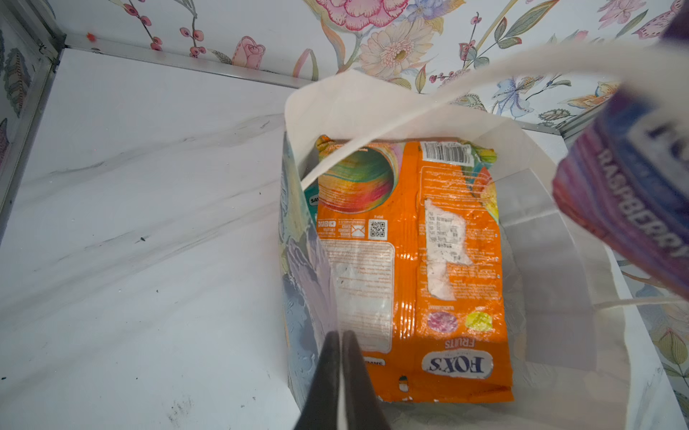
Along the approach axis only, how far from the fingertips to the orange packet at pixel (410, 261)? 55 millimetres.
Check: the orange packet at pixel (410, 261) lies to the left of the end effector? No.
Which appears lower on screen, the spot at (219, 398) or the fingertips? The spot at (219, 398).
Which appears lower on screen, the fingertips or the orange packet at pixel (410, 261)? The fingertips.
